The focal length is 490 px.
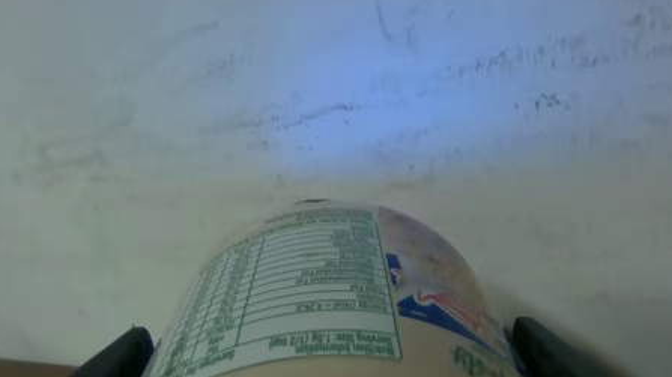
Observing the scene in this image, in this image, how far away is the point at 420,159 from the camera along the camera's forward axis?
6.78 inches

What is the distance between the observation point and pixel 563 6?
13.6cm

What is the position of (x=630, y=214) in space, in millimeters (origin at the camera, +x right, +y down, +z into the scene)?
(92, 8, 153)

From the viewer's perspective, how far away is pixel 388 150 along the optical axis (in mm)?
175

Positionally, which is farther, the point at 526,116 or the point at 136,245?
the point at 136,245

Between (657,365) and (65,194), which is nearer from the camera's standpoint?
(657,365)

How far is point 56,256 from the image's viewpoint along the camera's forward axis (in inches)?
11.24

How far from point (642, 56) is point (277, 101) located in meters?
0.117

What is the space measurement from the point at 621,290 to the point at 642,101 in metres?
0.065

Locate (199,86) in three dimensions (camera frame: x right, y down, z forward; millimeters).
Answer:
(-55, -41, 193)

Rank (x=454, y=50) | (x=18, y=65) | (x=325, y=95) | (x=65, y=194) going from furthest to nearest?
(x=65, y=194) > (x=18, y=65) > (x=325, y=95) > (x=454, y=50)

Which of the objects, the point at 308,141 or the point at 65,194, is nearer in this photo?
the point at 308,141

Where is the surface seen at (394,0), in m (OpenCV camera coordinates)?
(0.018, -0.058, 0.152)

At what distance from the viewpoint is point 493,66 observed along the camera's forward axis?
0.492 ft

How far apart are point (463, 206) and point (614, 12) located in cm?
7.4

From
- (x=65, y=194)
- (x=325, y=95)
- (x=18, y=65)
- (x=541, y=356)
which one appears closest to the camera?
(x=541, y=356)

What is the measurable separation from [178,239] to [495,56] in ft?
0.549

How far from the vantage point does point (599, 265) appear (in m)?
0.164

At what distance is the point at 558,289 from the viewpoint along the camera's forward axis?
173 mm

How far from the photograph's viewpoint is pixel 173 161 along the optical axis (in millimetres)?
216

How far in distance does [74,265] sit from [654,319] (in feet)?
0.942

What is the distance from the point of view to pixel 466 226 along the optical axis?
177 mm

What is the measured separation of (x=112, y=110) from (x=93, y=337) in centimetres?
17.0
